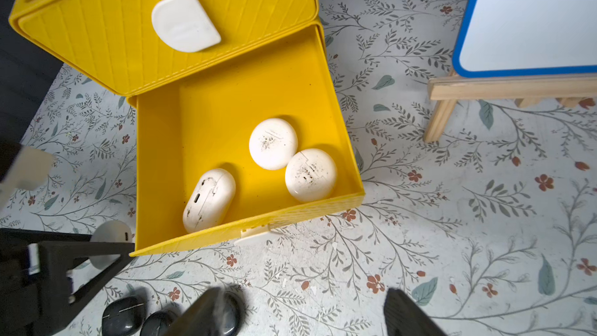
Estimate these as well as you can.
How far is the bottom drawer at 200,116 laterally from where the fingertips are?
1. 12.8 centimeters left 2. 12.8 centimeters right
1

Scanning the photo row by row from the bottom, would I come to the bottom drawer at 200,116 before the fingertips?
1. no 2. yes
1

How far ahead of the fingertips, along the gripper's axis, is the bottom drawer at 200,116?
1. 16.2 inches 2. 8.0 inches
2

